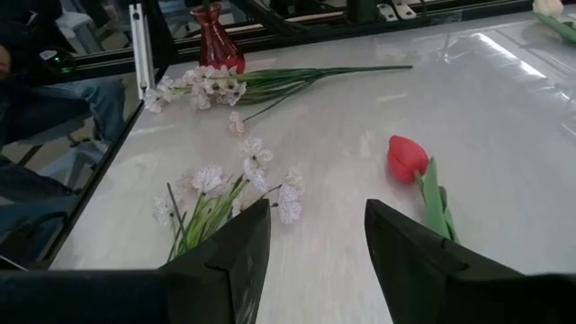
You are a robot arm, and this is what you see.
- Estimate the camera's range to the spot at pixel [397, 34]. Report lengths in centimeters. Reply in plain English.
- The spot at pixel [397, 34] is at a depth of 48.5 centimeters.
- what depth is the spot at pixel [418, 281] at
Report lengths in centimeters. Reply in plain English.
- The distance between the lens and the spot at pixel [418, 281] is 6.9 centimeters.
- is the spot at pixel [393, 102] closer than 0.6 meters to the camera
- Yep.
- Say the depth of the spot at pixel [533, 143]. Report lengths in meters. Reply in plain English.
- The spot at pixel [533, 143] is at a depth of 0.276 meters.
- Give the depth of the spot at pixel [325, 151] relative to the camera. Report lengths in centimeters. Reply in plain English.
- Along the camera's viewing axis, the spot at pixel [325, 151] is 30.8 centimeters out.
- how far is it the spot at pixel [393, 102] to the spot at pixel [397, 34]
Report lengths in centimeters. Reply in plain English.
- A string stretched from the spot at pixel [393, 102] to the spot at pixel [397, 34] would measure 20.0 centimeters.
